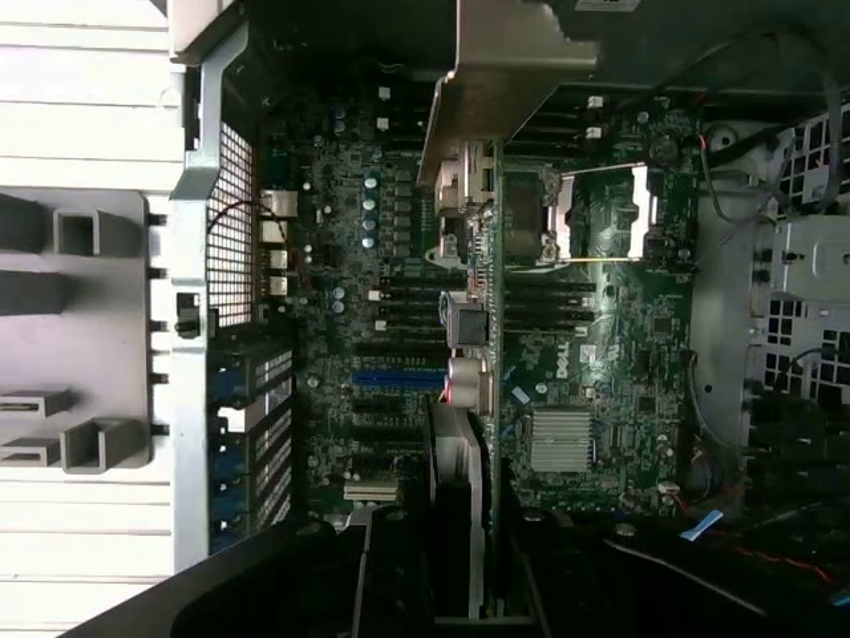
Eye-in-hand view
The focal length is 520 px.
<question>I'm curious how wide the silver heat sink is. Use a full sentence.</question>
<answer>The silver heat sink is approximately 4.3 centimeters in width.</answer>
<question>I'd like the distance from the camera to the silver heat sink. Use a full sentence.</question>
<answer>Relative to the camera, the silver heat sink sits at a depth of 37.7 centimeters.</answer>
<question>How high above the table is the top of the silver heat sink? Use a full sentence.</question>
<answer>Measured up from the table, the highest point of the silver heat sink is at 2.0 centimeters.</answer>
